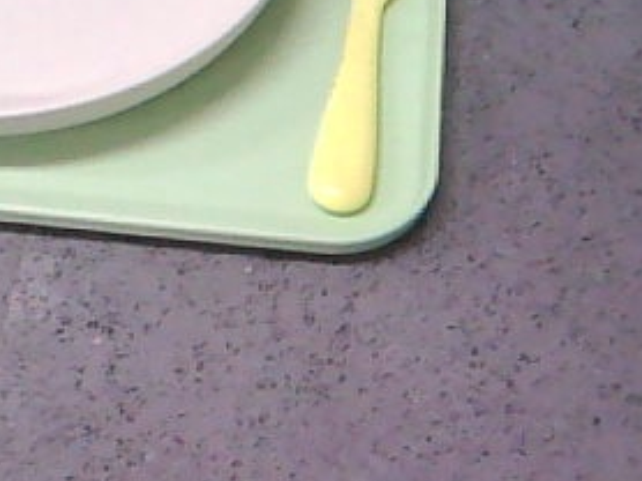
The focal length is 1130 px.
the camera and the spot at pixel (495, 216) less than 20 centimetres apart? No.
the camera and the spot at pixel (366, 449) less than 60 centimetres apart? Yes.
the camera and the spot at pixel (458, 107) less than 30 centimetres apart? No.
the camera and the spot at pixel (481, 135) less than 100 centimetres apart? Yes.
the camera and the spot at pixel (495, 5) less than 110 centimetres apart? Yes.
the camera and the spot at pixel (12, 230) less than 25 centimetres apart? No.
